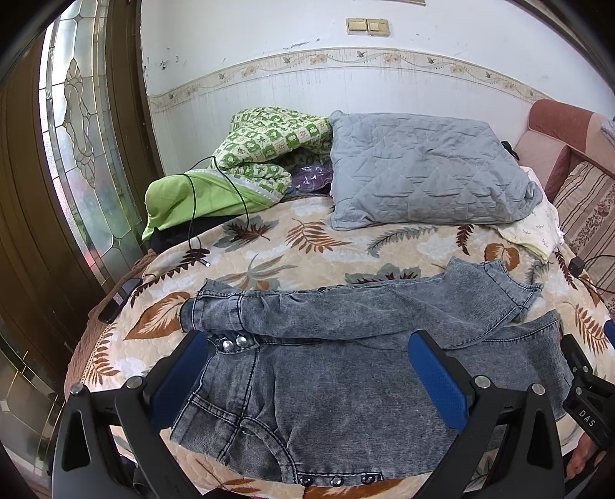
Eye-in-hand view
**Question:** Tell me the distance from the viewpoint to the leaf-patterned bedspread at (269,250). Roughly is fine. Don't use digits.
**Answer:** Fifty-four centimetres.

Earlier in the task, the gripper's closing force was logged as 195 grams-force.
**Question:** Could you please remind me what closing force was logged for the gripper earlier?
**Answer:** 195 grams-force

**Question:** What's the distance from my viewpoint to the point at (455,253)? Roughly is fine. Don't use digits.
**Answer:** Forty-seven centimetres.

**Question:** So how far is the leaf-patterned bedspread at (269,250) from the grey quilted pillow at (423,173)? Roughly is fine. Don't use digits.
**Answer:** Forty-three centimetres.

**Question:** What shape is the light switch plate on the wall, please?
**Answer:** Rectangular

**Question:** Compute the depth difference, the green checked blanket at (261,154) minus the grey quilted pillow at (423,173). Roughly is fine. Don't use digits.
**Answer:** Ten centimetres.

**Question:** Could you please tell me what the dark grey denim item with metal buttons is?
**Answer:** A denim jacket

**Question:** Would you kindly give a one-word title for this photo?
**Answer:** Laundry

